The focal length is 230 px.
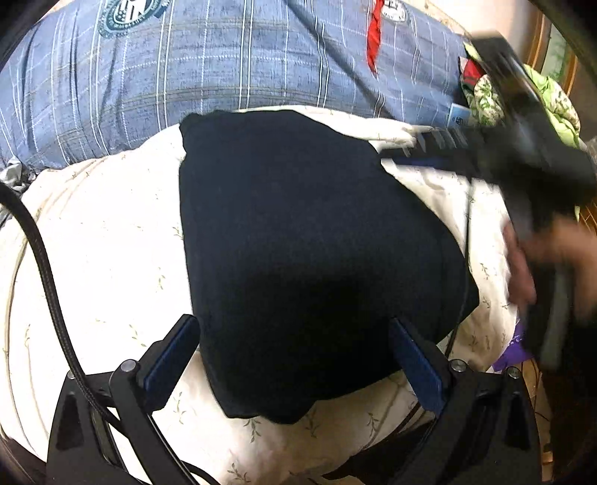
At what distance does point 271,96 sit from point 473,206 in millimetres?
437

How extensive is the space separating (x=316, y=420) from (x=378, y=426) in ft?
0.198

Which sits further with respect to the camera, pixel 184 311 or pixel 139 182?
pixel 139 182

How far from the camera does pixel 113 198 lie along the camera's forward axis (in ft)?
0.766

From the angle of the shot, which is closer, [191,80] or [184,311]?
[184,311]

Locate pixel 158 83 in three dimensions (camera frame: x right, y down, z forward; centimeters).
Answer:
(-25.4, -31.1, 28.5)

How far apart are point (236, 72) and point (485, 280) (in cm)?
54.4

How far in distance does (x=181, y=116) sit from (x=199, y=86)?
0.227 ft

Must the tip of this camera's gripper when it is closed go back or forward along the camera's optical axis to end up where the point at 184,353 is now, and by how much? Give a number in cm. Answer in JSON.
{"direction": "back", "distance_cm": 3.8}

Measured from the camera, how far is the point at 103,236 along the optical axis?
19.4 cm

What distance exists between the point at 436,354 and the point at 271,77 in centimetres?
48.6

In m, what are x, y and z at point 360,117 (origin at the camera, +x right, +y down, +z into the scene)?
(0.151, -0.310, 0.454)

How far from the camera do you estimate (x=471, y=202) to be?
0.327m

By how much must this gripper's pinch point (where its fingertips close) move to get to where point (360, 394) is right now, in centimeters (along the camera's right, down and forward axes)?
(5.6, 8.7, 3.2)

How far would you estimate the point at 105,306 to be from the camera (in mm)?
154

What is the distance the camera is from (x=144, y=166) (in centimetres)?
28.5

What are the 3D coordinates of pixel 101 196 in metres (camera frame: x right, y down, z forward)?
(-0.272, -0.077, 0.231)

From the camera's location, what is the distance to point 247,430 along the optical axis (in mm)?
131

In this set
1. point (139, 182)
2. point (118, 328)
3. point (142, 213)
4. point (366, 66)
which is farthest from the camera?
point (366, 66)

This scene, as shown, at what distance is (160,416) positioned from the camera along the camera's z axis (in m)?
0.118

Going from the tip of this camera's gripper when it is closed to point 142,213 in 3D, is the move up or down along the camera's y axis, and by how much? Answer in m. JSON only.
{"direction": "up", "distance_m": 0.079}

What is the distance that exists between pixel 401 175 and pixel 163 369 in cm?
38.1

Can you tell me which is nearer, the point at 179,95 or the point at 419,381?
the point at 419,381

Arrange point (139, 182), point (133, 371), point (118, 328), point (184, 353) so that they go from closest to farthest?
1. point (133, 371)
2. point (184, 353)
3. point (118, 328)
4. point (139, 182)

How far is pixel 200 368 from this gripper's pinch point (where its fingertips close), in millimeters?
95

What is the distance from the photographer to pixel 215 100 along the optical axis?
351mm

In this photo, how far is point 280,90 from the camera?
37.7 cm
